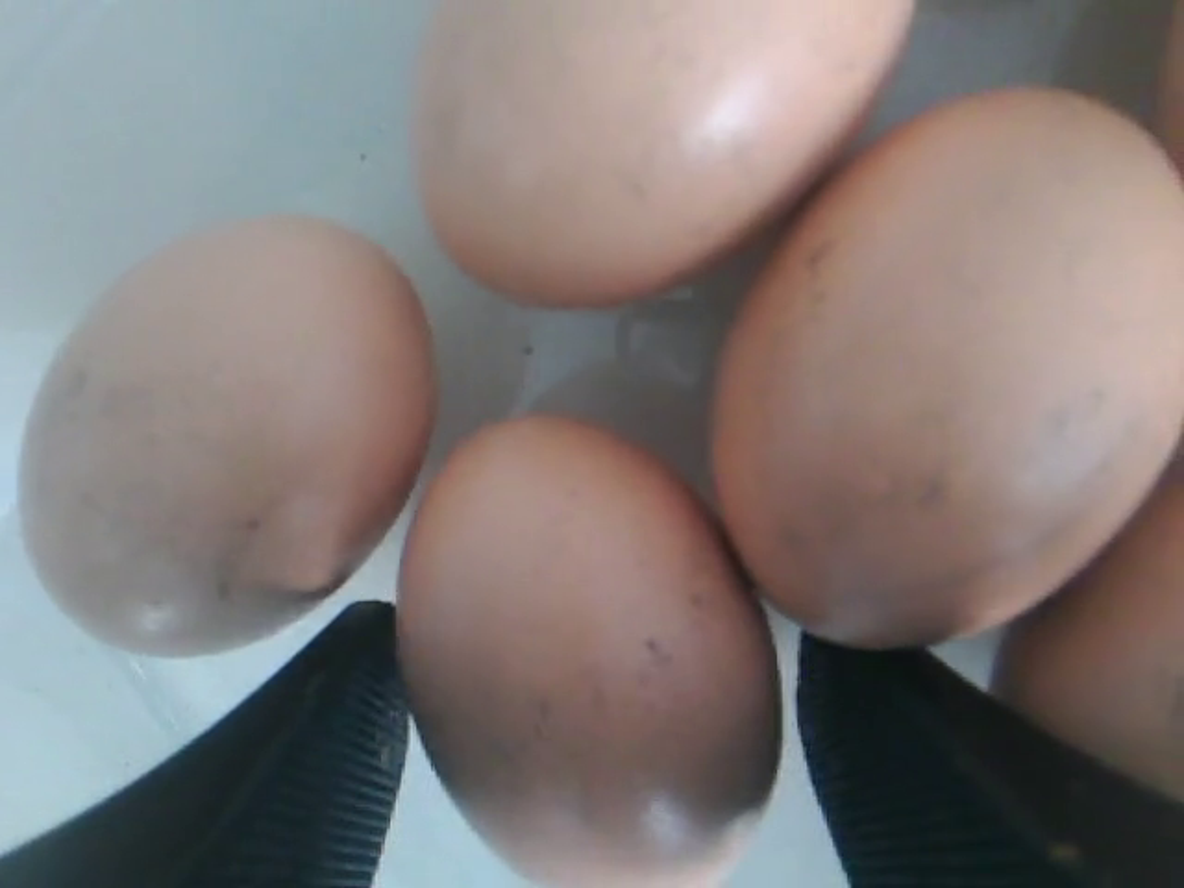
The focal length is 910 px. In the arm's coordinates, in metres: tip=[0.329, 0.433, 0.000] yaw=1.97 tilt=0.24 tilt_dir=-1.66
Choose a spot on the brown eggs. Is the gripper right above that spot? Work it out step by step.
Brown eggs: pixel (592, 666)
Spot straight below the gripper: (601, 664)
Offset right in the image ≈ 0.004 m
Offset up in the image ≈ 0.017 m
Image right, in the arm's axes = (cos(yaw), sin(yaw)) = (cos(1.97), sin(1.97)) = (-0.389, 0.921)
Image up, in the arm's axes = (-sin(yaw), cos(yaw)) = (-0.921, -0.389)
Move = offset right × image right + offset up × image up = 0.004 × (-0.389, 0.921) + 0.017 × (-0.921, -0.389) = (-0.017, -0.003) m
New position = tip + move = (0.329, 0.433) + (-0.017, -0.003) = (0.312, 0.430) m
Distance to move = √((-0.017)² + (-0.003)²) = 0.017 m
Lined up (within 0.02 m)? 0.017 < 0.02, so yes
